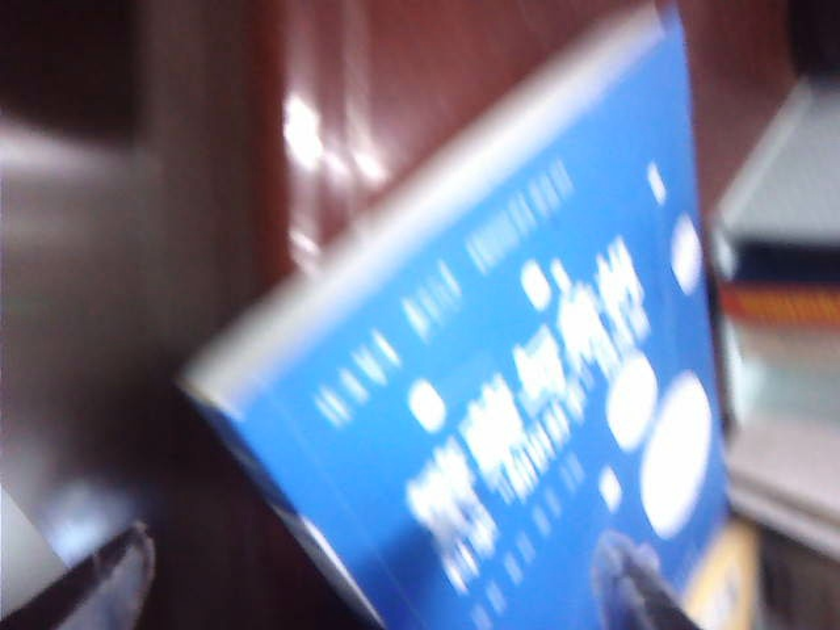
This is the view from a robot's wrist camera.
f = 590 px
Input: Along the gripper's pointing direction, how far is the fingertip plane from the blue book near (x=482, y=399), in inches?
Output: To be level with the blue book near (x=482, y=399), the gripper must still advance 1.8 inches.
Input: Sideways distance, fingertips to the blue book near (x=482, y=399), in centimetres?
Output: To line the gripper up with the blue book near (x=482, y=399), it needs to move 2.1 centimetres to the right.
